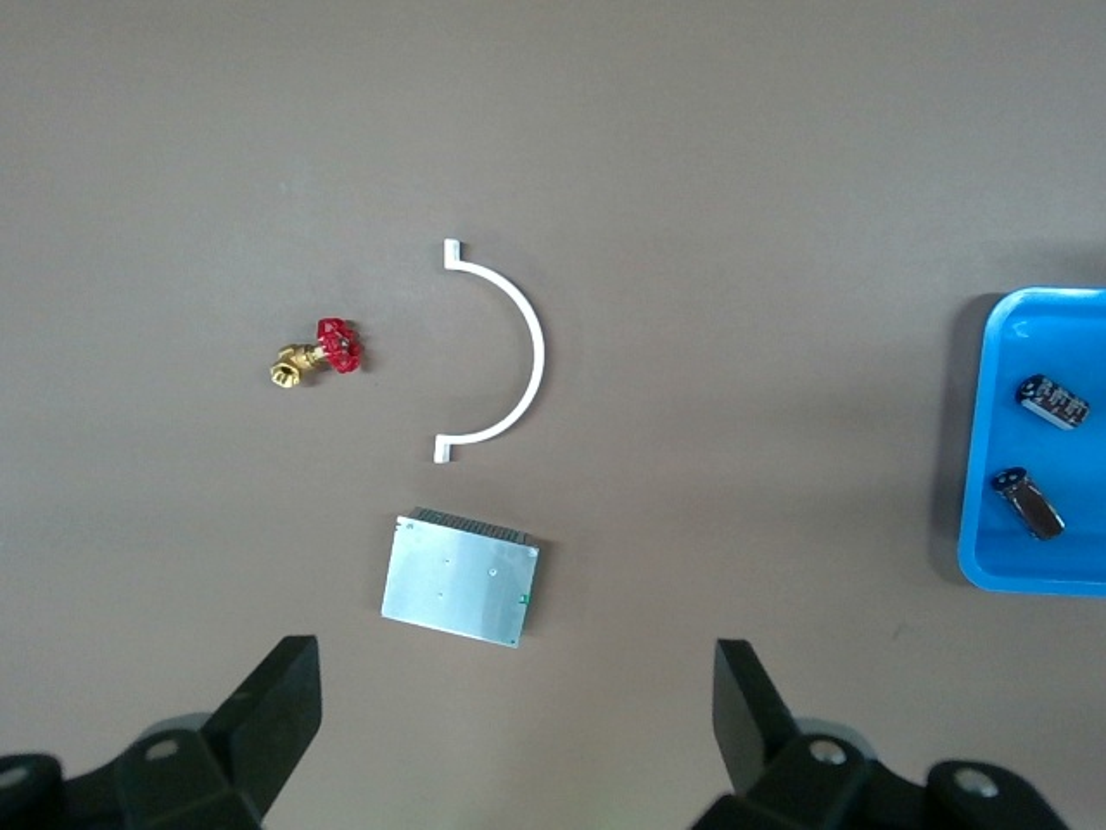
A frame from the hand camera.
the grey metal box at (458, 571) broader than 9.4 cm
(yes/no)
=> yes
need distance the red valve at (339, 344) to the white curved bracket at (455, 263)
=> Measured point to point, the red valve at (339, 344) and the white curved bracket at (455, 263) are 12.2 cm apart.
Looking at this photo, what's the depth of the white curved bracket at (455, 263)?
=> The distance from the camera to the white curved bracket at (455, 263) is 58.5 cm.
